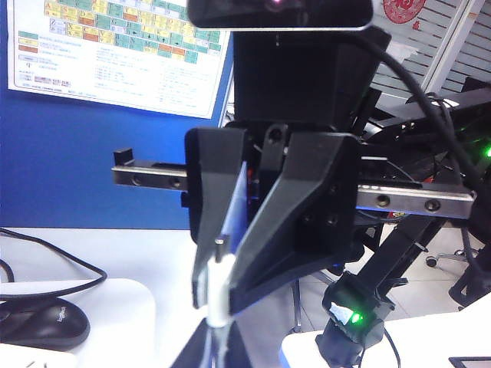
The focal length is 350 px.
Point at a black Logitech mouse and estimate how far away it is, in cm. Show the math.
Location: (51, 323)
Edges: (44, 298), (44, 348)
Apparent size = 348 - 298 = 50 px
Real size ~ 4.9 cm
Depth = focal length * real size / apparent size = 350 * 4.9 / 50 = 34.3 cm
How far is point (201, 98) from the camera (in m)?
0.459
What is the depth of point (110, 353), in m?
0.388
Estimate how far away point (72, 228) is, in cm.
55.0
